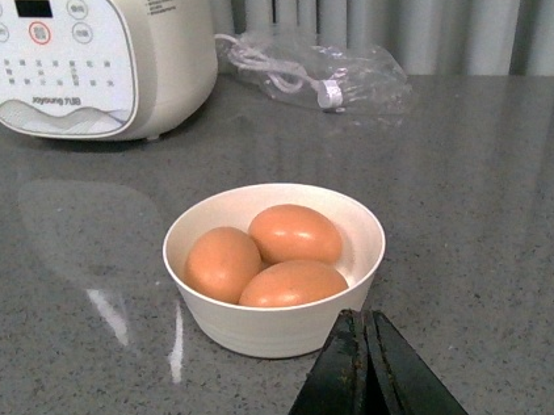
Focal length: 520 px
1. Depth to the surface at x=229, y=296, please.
Close to 10.7in.
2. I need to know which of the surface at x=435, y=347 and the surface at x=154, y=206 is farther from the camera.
The surface at x=154, y=206, by depth.
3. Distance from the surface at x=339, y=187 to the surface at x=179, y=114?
Estimated: 7.1in.
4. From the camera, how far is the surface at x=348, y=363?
The surface at x=348, y=363 sits about 3.2in away.
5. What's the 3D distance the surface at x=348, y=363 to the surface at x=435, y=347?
The distance is about 8.3in.
